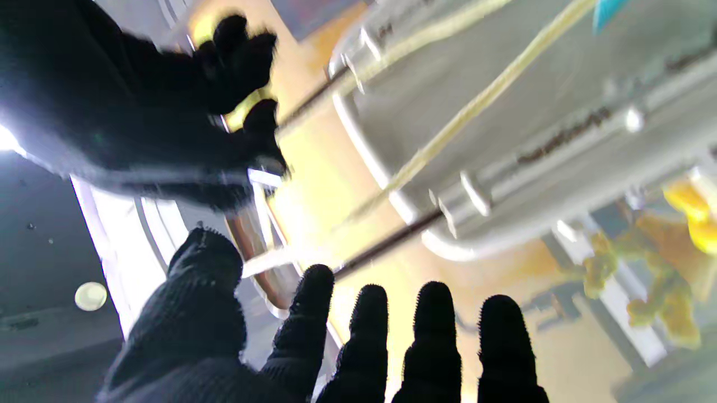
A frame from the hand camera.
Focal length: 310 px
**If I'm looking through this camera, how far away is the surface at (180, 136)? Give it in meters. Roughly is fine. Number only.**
0.11

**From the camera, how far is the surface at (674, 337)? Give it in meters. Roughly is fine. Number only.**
0.36

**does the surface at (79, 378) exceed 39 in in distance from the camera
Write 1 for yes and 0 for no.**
1

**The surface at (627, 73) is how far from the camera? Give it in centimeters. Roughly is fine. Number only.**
16

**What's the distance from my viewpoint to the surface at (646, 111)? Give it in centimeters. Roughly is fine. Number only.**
16

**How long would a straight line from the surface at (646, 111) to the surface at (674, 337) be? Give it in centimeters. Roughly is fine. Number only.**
38

